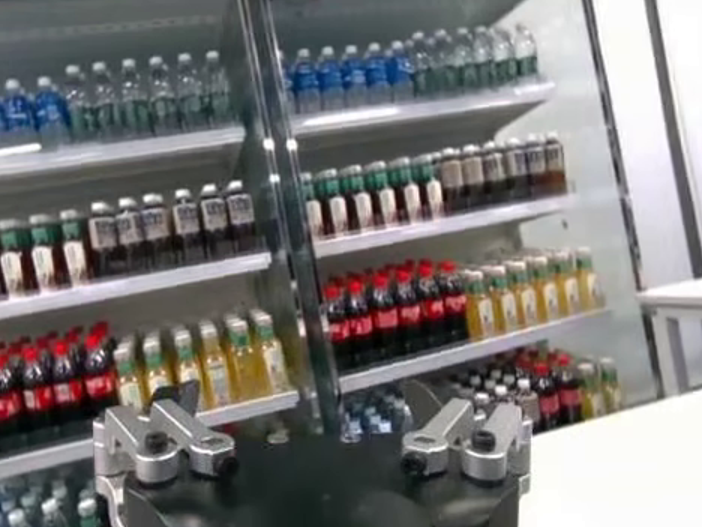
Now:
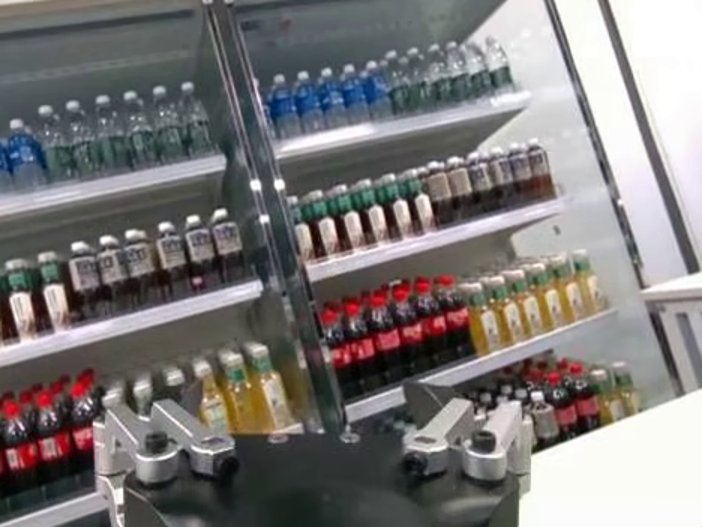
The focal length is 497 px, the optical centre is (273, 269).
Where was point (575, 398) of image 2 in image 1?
[559, 388]
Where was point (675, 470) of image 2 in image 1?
[613, 470]
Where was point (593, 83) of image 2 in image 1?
[624, 73]
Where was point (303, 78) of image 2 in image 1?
[327, 54]
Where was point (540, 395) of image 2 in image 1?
[527, 383]
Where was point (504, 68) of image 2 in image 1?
[531, 57]
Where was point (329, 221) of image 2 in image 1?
[340, 200]
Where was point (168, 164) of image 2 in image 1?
[188, 132]
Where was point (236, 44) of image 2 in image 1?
[263, 14]
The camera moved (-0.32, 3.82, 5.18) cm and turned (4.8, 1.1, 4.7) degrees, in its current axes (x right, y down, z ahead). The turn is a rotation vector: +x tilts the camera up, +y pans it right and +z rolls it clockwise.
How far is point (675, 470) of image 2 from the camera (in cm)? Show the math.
Match in image 1: (613, 470)
Lens distortion: small
With the camera's turn undone = (613, 470) rotated by (-4.8, -1.1, -4.7) degrees = (628, 488)
Parallax in x = 628 - 675 = -47 px
Pixels from centre = 628 - 273 = 355 px
Depth = (focal length * move right - pixels from centre * move ahead) / parallax = (497 * (-0.32) - 355 * 5.18) / (-47) = (-159.04 - 1838.9) / (-47) = -1997.94 / (-47) = 42.5 cm
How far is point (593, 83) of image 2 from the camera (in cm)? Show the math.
Match in image 1: (624, 73)
Lens distortion: small
With the camera's turn undone = (624, 73) rotated by (-4.8, -1.1, -4.7) degrees = (585, 96)
Parallax in y = 96 - 83 = 13 px
Pixels from centre = 96 - 269 = -173 px
Depth = (focal length * move down - pixels from centre * move ahead) / parallax = (497 * 3.82 - (-173) * 5.18) / 13 = (1898.54 - (-896.14)) / 13 = 2794.68 / 13 = 215.0 cm
